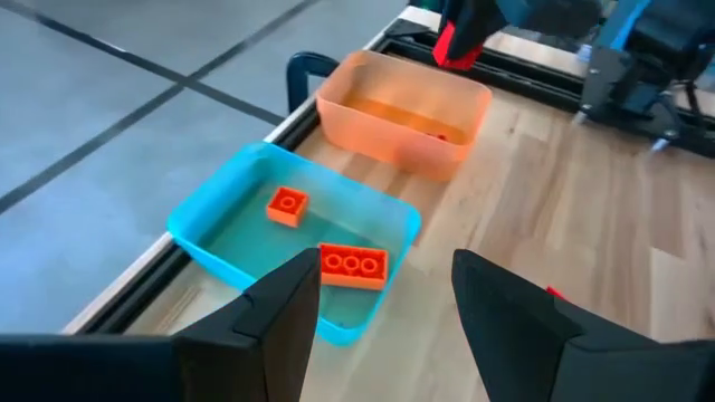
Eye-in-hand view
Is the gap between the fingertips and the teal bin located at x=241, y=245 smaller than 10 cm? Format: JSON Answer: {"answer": false}
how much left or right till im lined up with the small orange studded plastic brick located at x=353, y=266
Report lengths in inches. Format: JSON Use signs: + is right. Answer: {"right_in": -0.6}
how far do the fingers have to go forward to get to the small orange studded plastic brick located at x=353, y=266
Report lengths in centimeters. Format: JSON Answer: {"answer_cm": 19.9}
